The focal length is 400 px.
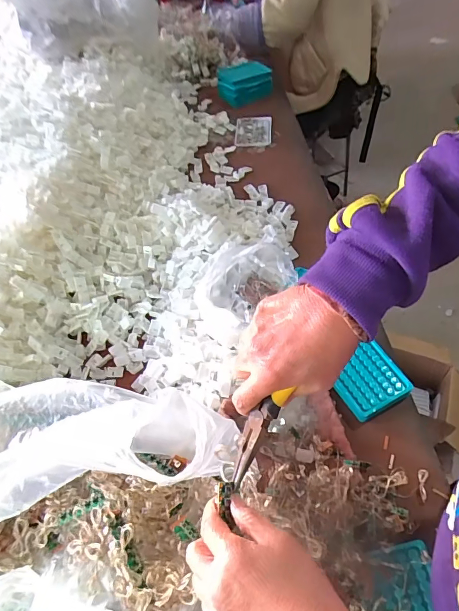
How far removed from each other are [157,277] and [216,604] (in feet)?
2.116

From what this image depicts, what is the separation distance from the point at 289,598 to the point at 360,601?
0.258 meters

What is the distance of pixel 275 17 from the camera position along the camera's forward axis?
134.2 centimetres

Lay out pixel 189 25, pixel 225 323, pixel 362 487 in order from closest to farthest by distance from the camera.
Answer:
1. pixel 362 487
2. pixel 225 323
3. pixel 189 25

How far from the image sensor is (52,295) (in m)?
0.769

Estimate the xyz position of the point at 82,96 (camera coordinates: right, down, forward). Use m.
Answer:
(-0.340, -0.476, 1.067)

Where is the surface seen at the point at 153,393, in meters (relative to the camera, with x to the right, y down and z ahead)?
(-0.122, 0.150, 0.640)

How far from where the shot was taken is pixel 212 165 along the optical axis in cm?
105.3

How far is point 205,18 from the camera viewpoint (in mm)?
1265

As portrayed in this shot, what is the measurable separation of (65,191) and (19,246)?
0.555 feet

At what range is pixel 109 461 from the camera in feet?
1.224

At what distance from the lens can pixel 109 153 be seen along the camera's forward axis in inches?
37.73

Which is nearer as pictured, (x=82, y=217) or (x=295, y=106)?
(x=82, y=217)

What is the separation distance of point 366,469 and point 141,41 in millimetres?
1212

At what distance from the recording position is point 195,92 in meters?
1.266

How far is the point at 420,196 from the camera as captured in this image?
27.3cm

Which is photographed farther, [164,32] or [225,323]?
[164,32]

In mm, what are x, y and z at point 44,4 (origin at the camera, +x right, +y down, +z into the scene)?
(-421, -679, 1090)

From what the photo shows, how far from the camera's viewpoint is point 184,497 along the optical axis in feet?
1.442

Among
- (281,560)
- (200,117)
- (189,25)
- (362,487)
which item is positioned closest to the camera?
(281,560)

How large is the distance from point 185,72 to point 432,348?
1184 mm

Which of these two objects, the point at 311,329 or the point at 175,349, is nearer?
the point at 311,329

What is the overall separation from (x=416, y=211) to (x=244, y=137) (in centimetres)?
91.3
